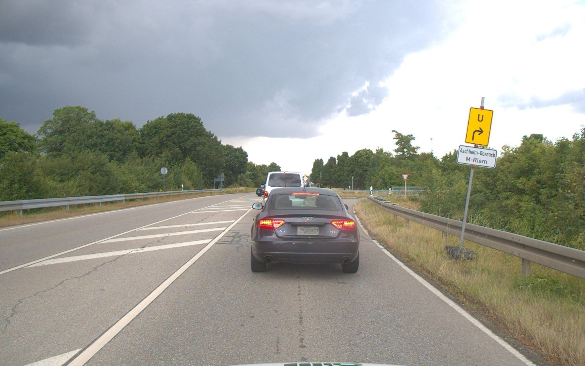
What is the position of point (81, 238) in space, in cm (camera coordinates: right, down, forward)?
(-556, 145, 1270)

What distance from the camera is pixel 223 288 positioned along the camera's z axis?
716cm

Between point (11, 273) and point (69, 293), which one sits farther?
point (11, 273)

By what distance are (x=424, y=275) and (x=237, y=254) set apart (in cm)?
402

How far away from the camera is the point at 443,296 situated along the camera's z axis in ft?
21.8

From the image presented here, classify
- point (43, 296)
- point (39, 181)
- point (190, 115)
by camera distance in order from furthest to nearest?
point (190, 115)
point (39, 181)
point (43, 296)

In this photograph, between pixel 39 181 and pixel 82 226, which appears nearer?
pixel 82 226

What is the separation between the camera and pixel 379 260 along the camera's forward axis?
9602 millimetres

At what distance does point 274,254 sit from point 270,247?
12 centimetres

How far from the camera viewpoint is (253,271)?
8340 millimetres

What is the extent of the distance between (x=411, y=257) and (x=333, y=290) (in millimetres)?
3356

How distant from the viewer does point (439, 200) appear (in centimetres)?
4297

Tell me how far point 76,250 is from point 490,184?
29361 mm

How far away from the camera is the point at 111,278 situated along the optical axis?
25.3 ft

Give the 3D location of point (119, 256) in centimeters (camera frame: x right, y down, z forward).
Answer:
(-360, 147, 997)

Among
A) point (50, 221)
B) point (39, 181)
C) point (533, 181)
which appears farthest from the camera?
point (533, 181)

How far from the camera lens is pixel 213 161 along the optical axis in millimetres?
75513

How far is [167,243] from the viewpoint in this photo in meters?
12.2

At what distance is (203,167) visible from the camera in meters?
75.0

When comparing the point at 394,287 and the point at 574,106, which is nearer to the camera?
the point at 574,106

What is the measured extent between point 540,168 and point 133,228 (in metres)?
23.6

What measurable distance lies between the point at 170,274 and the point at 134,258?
1975 millimetres

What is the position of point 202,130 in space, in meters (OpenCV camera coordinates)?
(-15.34, -7.64, 79.60)
